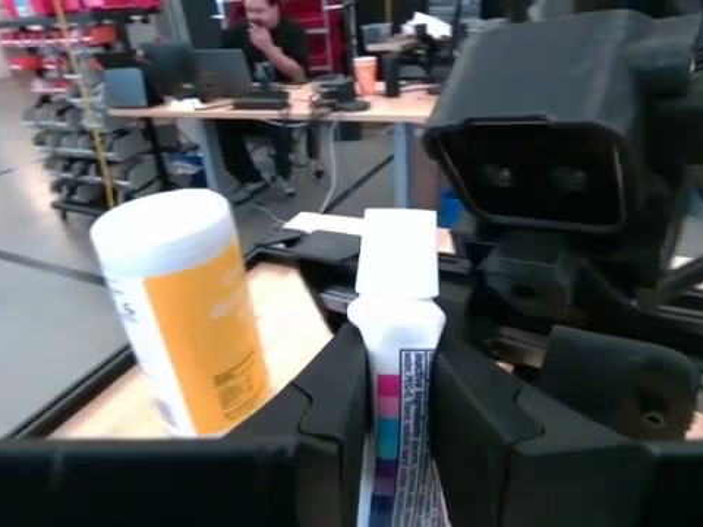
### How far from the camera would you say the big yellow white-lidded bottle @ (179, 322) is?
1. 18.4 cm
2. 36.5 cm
2. 36.5 cm

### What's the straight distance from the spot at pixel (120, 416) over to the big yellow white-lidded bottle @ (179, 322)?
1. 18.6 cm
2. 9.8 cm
1. 18.6 cm

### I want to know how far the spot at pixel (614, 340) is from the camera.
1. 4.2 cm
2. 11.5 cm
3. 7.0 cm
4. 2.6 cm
2. 11.5 cm

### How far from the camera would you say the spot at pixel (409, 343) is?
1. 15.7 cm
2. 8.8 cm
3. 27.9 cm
2. 8.8 cm

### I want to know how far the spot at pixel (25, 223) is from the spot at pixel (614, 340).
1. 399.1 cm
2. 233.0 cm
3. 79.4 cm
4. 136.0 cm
1. 399.1 cm

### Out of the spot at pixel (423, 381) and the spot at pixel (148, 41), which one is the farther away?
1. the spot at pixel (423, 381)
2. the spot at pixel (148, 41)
2. the spot at pixel (148, 41)

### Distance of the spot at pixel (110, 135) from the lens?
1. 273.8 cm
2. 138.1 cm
1. 273.8 cm

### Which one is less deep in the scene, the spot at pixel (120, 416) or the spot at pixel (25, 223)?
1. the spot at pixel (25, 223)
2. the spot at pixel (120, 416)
2. the spot at pixel (120, 416)

